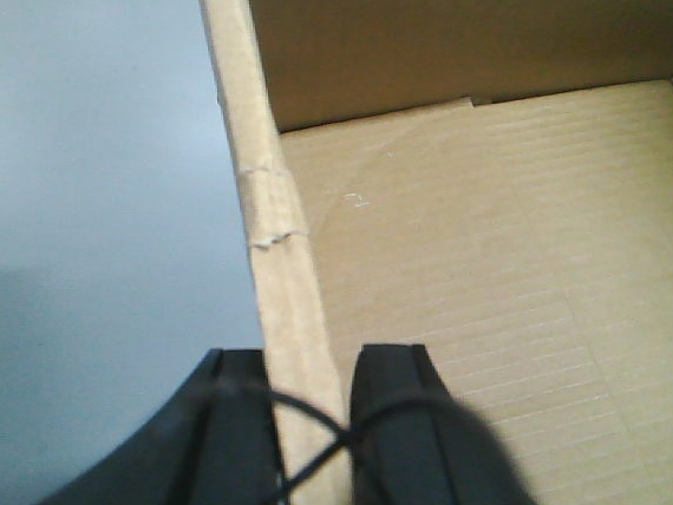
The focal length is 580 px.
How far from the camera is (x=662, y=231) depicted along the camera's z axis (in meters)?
0.35

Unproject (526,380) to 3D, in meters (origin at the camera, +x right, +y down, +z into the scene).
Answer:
(0.095, 0.064, 0.302)

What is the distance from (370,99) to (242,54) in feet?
0.77

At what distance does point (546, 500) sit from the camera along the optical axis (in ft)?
0.89

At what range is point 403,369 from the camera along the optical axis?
0.326 ft

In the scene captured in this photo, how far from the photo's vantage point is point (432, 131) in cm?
36.0

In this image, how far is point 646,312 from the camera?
0.33 meters

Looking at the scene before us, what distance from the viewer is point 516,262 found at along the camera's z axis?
12.93 inches

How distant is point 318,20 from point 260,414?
8.82 inches

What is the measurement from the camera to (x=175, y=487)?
72 mm

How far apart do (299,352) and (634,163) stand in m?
0.34

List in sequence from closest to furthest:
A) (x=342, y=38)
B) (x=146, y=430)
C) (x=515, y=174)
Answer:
(x=146, y=430)
(x=342, y=38)
(x=515, y=174)

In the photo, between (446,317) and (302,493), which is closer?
(302,493)

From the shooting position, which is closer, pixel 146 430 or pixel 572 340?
pixel 146 430

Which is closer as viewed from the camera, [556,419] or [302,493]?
[302,493]

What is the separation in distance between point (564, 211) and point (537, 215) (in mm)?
18

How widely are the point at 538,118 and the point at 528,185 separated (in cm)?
5.7

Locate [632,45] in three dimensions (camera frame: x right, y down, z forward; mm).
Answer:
(178, -125, 352)

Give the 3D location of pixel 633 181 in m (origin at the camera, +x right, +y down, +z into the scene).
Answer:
(0.181, -0.044, 0.362)

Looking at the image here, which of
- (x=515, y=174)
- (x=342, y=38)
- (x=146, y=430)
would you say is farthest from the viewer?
(x=515, y=174)

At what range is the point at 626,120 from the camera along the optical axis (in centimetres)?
37.9

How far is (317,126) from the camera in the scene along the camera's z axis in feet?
1.16

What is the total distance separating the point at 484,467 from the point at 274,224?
0.05 m
